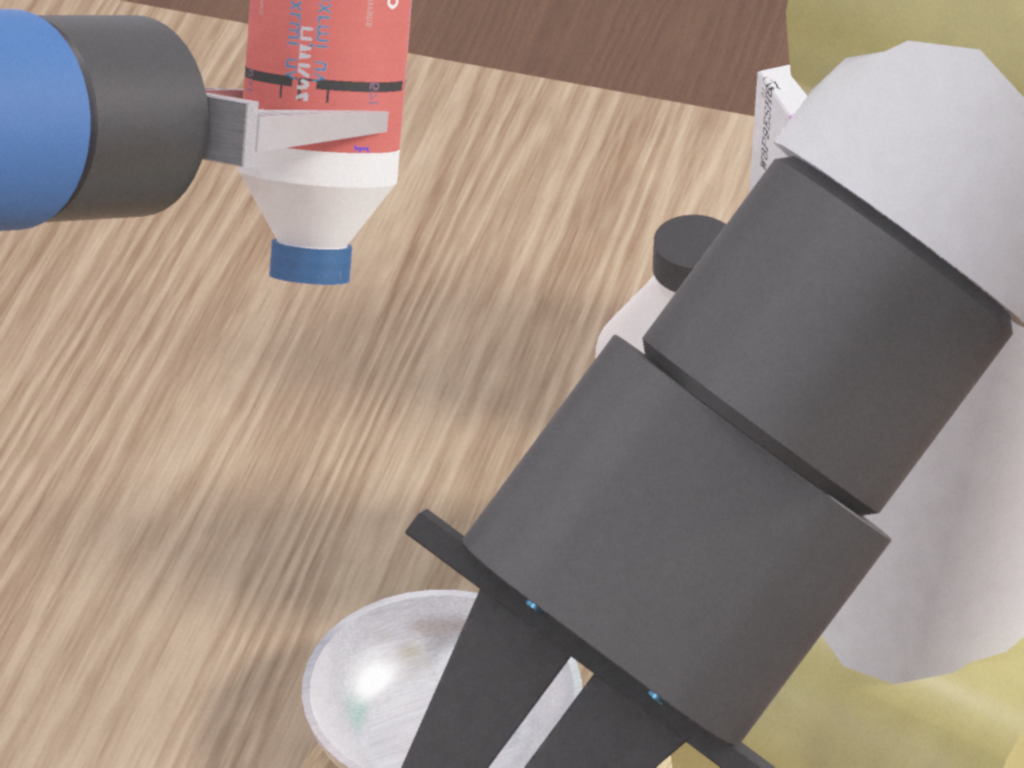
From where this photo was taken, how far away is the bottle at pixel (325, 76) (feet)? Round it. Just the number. 5
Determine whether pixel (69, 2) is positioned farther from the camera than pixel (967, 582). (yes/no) Yes.
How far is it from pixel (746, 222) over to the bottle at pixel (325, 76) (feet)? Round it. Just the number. 2
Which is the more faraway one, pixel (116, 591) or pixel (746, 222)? pixel (116, 591)
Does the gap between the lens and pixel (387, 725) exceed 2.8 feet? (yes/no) Yes.
